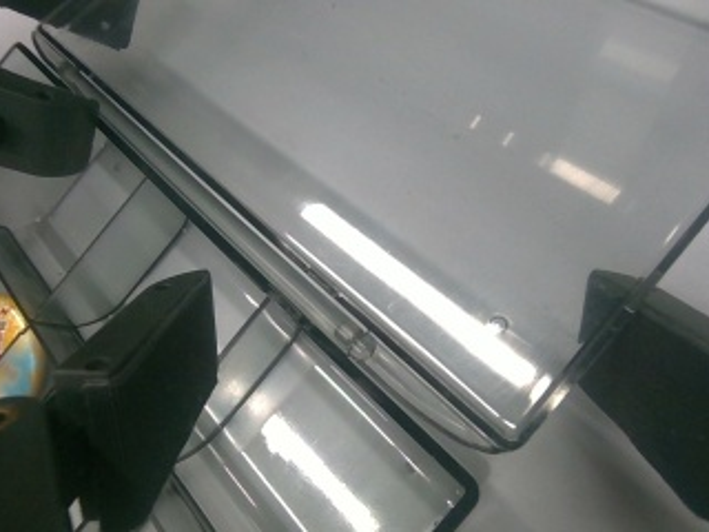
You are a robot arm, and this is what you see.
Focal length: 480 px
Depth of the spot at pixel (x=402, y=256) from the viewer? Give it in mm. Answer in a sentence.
The estimated depth of the spot at pixel (x=402, y=256) from the camera is 136 mm.
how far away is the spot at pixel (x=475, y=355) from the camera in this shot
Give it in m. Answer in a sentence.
Measured from the camera, the spot at pixel (x=475, y=355) is 0.122 m away.
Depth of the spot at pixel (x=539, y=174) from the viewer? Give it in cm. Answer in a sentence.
Looking through the camera, the spot at pixel (x=539, y=174) is about 13.0 cm away.
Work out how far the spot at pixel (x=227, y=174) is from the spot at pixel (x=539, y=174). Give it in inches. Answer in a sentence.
Between the spot at pixel (x=227, y=174) and the spot at pixel (x=539, y=174), the distance is 3.9 in.
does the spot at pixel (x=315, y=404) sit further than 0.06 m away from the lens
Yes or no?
yes
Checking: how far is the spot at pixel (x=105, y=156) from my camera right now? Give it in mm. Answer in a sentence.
The spot at pixel (x=105, y=156) appears at a camera distance of 185 mm.
